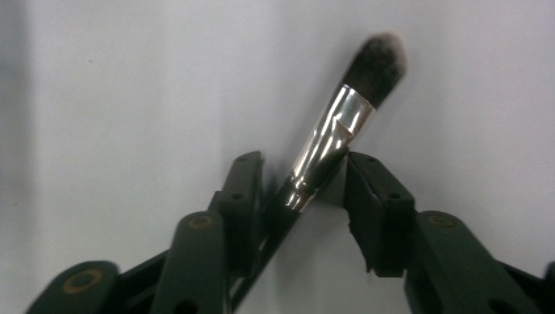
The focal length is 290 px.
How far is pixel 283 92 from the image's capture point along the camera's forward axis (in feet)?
0.346

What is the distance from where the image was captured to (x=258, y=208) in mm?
81

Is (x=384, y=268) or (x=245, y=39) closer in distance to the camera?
(x=384, y=268)

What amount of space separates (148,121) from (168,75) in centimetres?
1.8

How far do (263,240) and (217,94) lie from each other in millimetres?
55

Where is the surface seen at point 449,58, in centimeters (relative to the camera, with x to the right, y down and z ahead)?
(6.4, -3.7, 10.6)

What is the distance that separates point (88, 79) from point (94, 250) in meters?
0.065

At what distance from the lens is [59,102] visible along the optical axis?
0.343 feet

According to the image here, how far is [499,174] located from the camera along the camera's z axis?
0.358ft

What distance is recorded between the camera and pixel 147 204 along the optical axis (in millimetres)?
107

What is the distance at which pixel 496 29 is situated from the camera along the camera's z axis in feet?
0.346

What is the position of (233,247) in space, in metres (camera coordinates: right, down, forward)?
(-0.011, 0.022, 0.070)

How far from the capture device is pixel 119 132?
106mm

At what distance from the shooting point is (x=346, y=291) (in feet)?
0.363

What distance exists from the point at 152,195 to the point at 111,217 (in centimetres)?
1.8

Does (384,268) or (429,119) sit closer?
(384,268)

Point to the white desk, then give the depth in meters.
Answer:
(130, 84), 0.105 meters
